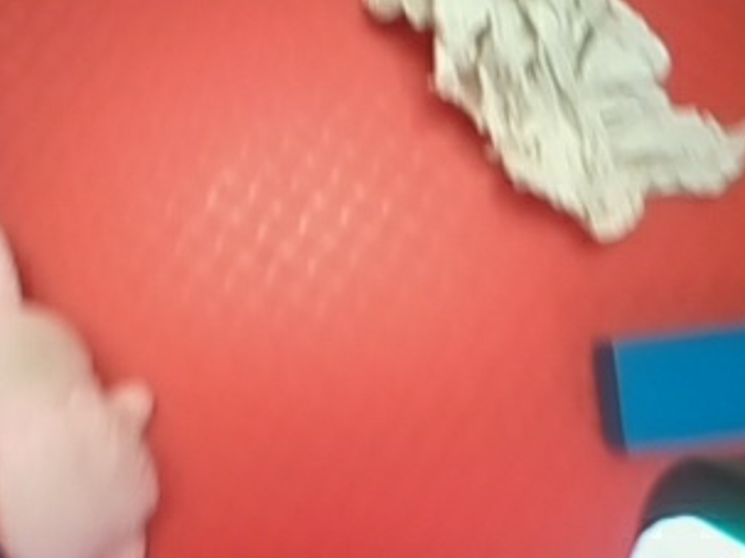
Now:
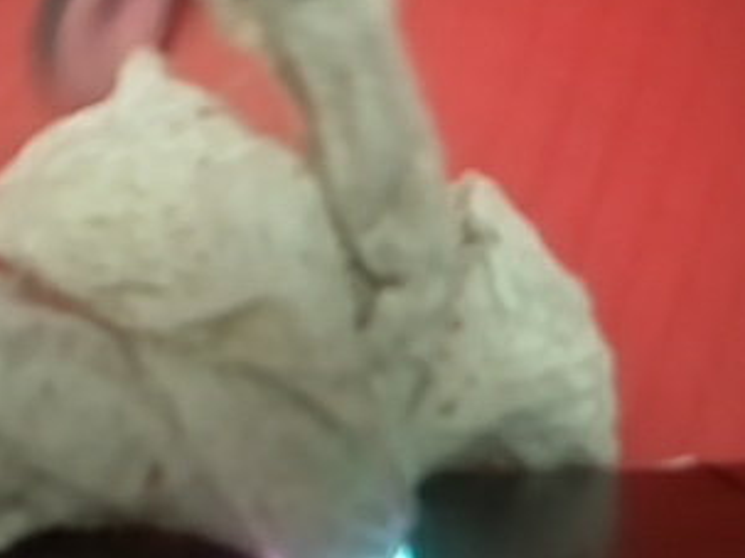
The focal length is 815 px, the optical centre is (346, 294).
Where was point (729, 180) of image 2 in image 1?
[711, 86]
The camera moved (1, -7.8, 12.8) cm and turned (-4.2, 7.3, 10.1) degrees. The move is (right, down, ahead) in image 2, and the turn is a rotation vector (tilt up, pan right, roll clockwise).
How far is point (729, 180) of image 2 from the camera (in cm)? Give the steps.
Match in image 1: (711, 86)
Lens distortion: small
Corrected for the turn = (711, 86) rotated by (4.2, -7.3, -10.1) degrees = (554, -19)
Parallax in y = -19 - 180 = -199 px
Pixels from centre = -19 - 294 = -313 px
Depth = (focal length × move down - pixels from centre × move ahead) / parallax = (815 × (-7.8) - (-313) × 12.8) / (-199) = (-6357 - (-4006.4)) / (-199) = -2350.6 / (-199) = 11.8 cm
